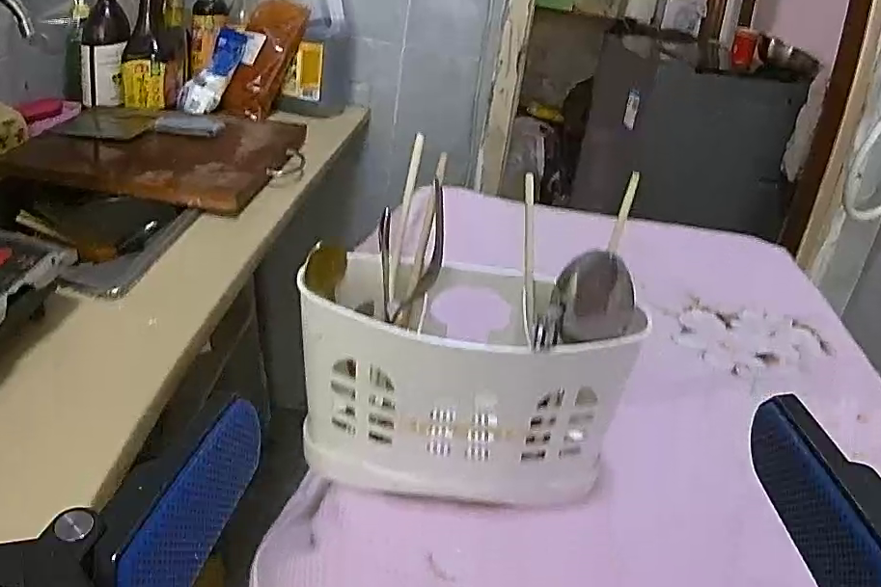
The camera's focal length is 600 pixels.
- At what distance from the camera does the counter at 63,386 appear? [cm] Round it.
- approx. 32 centimeters
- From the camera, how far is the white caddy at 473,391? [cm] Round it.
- approx. 29 centimeters
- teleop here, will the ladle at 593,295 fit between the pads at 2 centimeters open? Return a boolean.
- false
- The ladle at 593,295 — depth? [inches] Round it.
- approx. 12 inches
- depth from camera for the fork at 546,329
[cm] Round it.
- approx. 29 centimeters
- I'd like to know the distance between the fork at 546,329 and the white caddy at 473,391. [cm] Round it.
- approx. 5 centimeters
